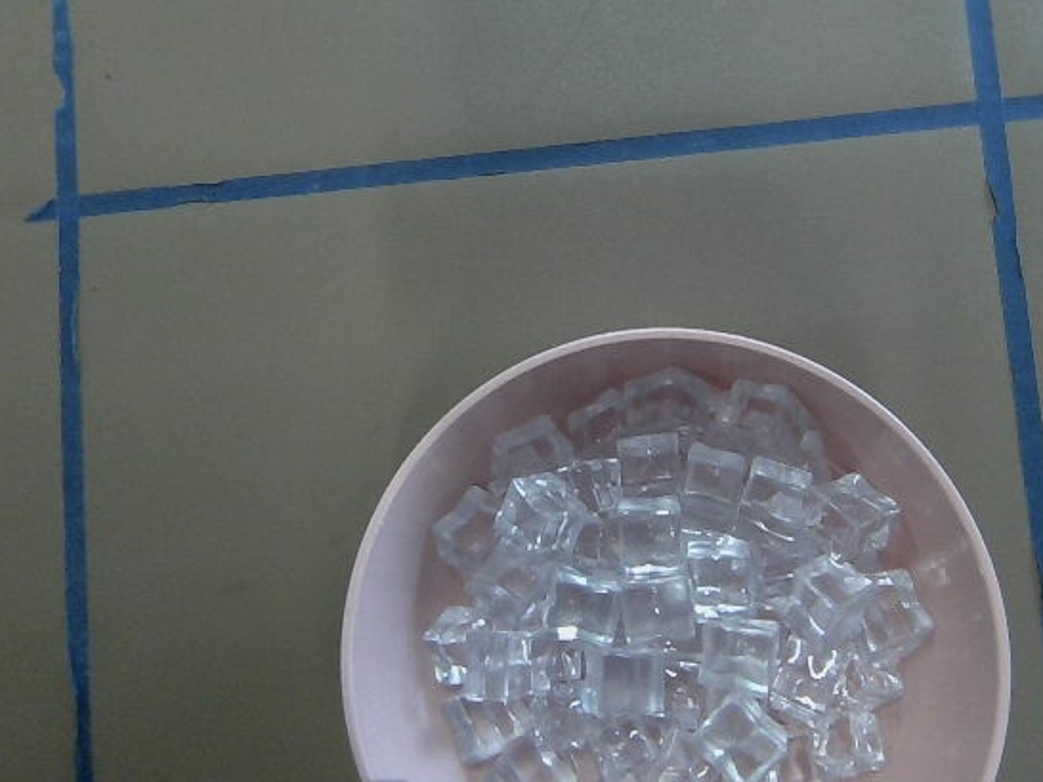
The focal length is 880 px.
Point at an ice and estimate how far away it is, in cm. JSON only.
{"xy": [721, 561], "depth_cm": 31.0}
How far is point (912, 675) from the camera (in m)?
0.309
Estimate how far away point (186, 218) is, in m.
0.392
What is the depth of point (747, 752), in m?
0.304
